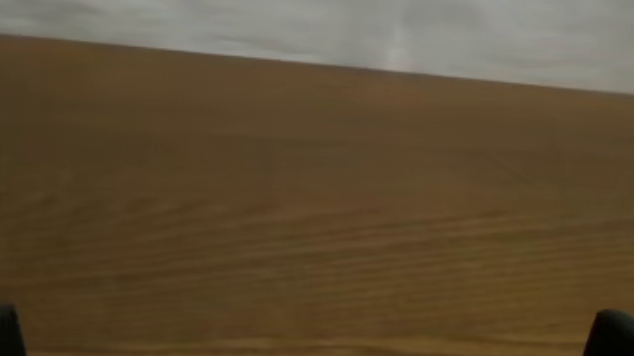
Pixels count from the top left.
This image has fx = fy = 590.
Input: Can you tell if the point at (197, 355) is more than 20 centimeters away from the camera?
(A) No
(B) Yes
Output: (B) Yes
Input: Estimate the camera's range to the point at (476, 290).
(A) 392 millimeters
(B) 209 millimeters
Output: (A) 392 millimeters
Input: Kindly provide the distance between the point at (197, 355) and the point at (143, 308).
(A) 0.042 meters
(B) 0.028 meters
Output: (A) 0.042 meters
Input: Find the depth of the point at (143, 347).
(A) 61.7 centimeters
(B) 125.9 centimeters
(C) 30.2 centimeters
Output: (C) 30.2 centimeters
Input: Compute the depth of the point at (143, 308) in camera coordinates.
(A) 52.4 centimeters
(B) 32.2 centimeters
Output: (B) 32.2 centimeters
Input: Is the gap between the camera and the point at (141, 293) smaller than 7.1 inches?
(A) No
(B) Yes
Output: (A) No
